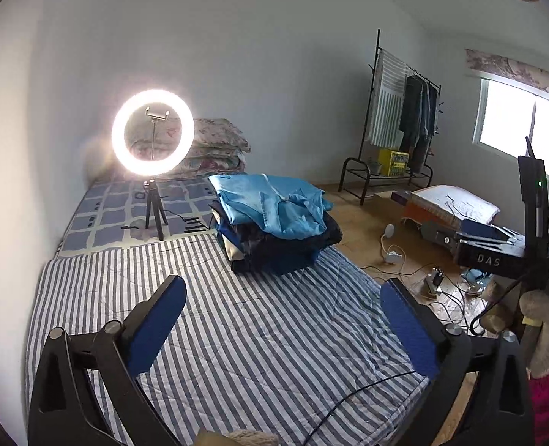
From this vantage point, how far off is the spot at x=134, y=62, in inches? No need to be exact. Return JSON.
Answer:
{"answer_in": 42}
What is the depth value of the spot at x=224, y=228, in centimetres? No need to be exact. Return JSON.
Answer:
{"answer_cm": 64}
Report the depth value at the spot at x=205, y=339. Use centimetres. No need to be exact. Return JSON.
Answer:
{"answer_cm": 44}
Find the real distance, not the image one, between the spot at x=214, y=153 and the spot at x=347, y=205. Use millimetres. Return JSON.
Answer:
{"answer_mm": 1295}
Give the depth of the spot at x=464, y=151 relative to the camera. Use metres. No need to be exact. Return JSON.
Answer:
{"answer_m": 2.32}
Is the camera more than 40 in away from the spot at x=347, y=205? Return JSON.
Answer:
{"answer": true}
